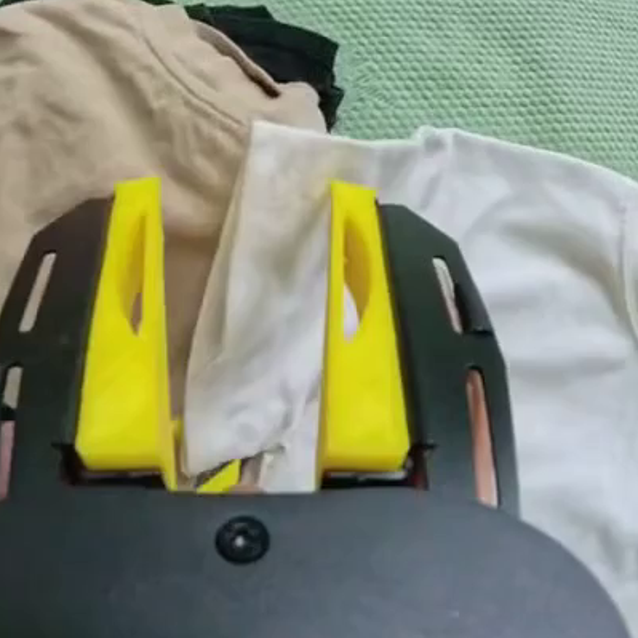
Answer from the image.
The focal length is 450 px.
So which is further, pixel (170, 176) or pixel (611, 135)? Pixel (611, 135) lies farther out.
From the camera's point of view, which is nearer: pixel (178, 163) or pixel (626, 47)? Pixel (178, 163), by the look of it.
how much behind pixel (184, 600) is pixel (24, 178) Pixel (24, 178) sits 14.0 cm further back.
